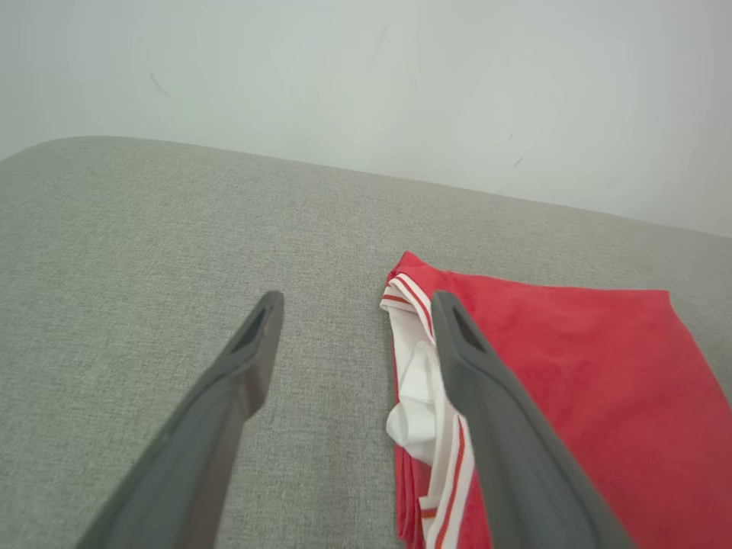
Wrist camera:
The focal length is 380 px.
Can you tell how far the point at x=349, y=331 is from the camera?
9.0in
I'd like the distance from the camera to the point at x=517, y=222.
15.3in
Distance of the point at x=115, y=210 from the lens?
11.0in
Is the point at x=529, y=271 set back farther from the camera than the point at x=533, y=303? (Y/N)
Y
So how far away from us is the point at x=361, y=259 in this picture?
11.0in
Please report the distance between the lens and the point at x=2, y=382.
6.6in
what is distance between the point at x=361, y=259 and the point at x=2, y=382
8.5in
